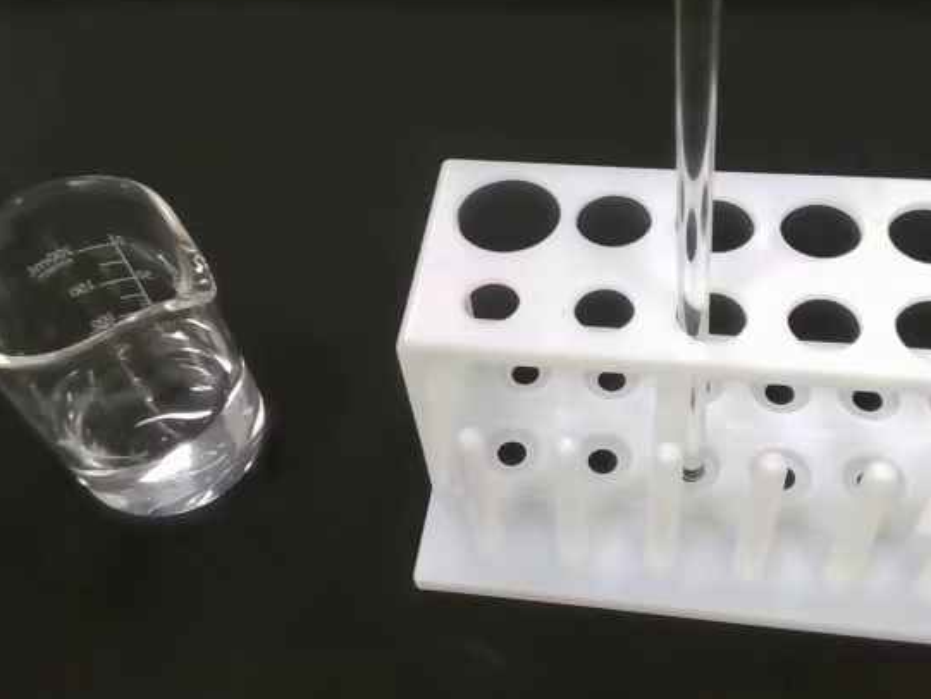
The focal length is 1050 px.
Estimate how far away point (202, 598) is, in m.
0.332
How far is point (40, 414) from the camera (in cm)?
30.5
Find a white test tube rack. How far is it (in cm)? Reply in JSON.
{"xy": [766, 419], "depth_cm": 35.1}
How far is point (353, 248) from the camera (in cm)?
41.5
